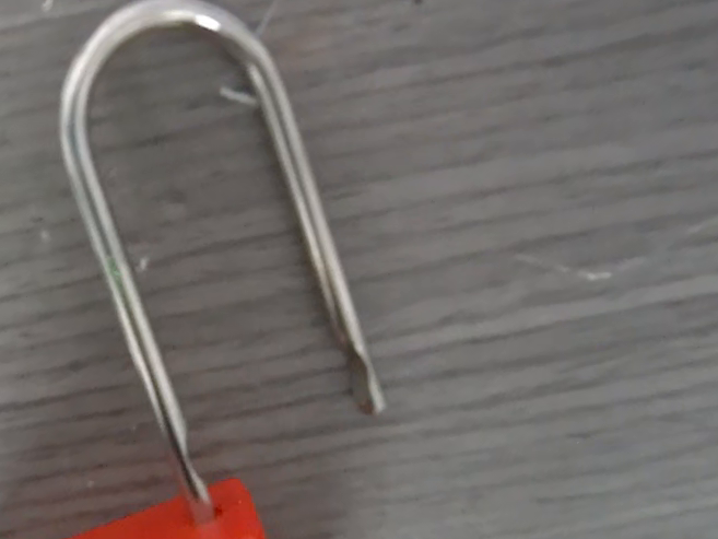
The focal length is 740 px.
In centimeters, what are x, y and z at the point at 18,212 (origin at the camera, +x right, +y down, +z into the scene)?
(-4.5, -0.7, 8.9)

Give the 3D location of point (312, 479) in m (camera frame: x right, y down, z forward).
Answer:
(-0.007, 0.028, 0.105)

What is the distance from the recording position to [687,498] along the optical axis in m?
0.121

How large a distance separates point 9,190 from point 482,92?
63mm

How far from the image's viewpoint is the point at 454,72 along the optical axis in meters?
0.104

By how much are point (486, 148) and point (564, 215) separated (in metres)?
0.014

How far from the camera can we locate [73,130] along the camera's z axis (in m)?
0.089

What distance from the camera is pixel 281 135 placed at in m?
0.097

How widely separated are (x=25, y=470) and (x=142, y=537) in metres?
0.019

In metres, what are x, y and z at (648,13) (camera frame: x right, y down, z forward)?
(0.034, -0.030, 0.110)

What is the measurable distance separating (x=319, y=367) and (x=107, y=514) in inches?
1.40

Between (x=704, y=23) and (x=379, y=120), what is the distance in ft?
0.138

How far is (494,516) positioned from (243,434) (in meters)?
0.038

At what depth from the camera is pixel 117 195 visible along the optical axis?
0.093 metres

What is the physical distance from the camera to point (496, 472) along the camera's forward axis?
113mm

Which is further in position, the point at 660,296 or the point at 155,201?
the point at 660,296

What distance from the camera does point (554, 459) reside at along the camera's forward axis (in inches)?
4.52

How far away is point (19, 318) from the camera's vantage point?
0.091m

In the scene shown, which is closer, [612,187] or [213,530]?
[213,530]

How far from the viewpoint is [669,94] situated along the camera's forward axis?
0.367 ft
